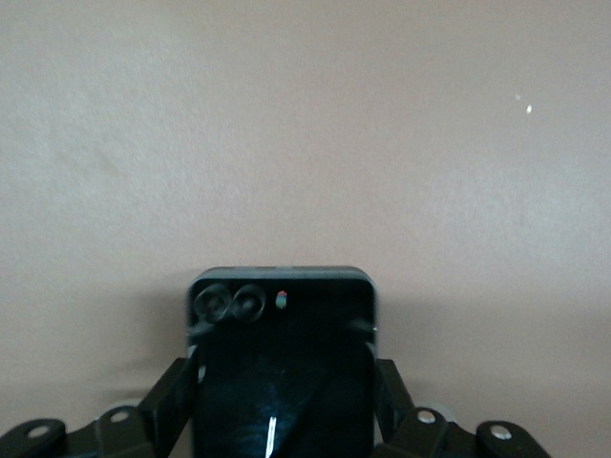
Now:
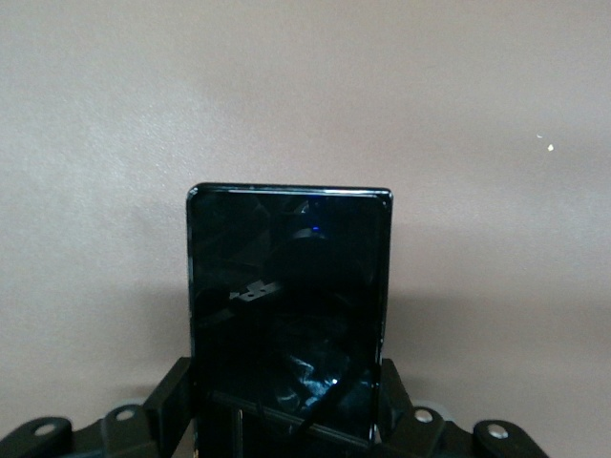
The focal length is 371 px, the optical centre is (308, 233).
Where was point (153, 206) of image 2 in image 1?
[115, 143]
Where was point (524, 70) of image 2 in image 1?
[504, 28]
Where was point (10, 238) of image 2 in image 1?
out of view
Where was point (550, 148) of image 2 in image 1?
[529, 109]
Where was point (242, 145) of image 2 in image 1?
[211, 85]
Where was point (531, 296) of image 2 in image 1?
[506, 257]
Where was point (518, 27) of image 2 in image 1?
out of view
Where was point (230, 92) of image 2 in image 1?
[201, 29]
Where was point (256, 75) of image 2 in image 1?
[229, 14]
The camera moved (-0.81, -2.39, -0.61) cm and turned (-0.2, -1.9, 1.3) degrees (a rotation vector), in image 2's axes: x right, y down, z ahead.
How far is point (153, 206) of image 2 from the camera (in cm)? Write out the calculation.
Match in image 1: (115, 143)
Lens distortion: small
With the camera's turn undone = (115, 143) rotated by (0.2, 1.9, -1.3) degrees = (128, 147)
Disparity in y = 147 - 206 = -59 px
Pixels from centre = 147 - 233 = -86 px
Depth = (focal length * move down - pixels from centre * move ahead) / disparity = (371 * (-2.39) - (-86) * (-0.61)) / (-59) = (-886.69 - 52.46) / (-59) = -939.15 / (-59) = 15.9 cm
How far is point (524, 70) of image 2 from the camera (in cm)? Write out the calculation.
Match in image 1: (504, 28)
Lens distortion: small
With the camera's turn undone = (504, 28) rotated by (0.2, 1.9, -1.3) degrees = (516, 18)
Disparity in y = 18 - 70 = -52 px
Pixels from centre = 18 - 233 = -215 px
Depth = (focal length * move down - pixels from centre * move ahead) / disparity = (371 * (-2.39) - (-215) * (-0.61)) / (-52) = (-886.69 - 131.15) / (-52) = -1017.84 / (-52) = 19.6 cm
